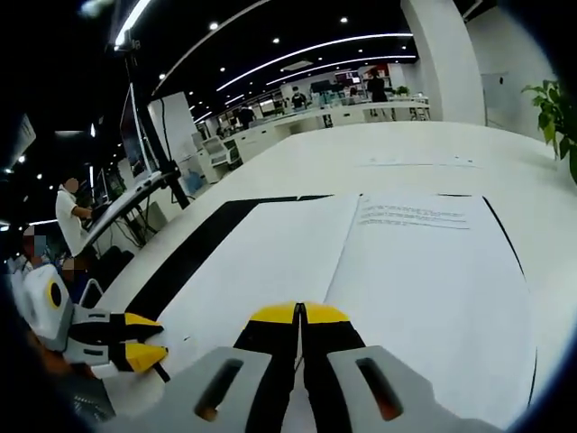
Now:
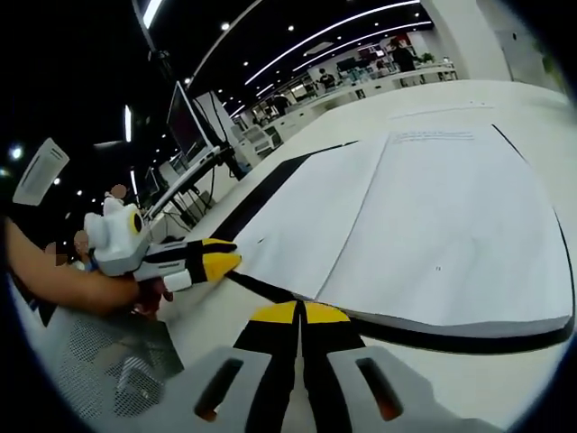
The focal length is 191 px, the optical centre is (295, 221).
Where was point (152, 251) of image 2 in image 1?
[77, 319]
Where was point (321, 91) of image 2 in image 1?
[289, 109]
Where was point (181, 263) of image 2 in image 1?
[105, 353]
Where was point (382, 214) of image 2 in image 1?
hidden
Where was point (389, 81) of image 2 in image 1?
[359, 110]
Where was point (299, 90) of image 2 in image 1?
[268, 105]
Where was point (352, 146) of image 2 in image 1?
[309, 203]
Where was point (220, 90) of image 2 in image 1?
[191, 92]
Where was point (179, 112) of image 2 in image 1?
[131, 121]
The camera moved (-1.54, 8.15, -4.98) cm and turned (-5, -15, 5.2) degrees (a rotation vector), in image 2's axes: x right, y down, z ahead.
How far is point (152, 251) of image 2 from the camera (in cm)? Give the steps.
Same point in image 1: (77, 319)
Lens distortion: too large to triangulate
Estimated depth ≈ 19.4 cm
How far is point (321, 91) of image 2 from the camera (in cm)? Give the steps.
Same point in image 1: (289, 109)
Lens distortion: too large to triangulate
Estimated depth ≈ 473.7 cm
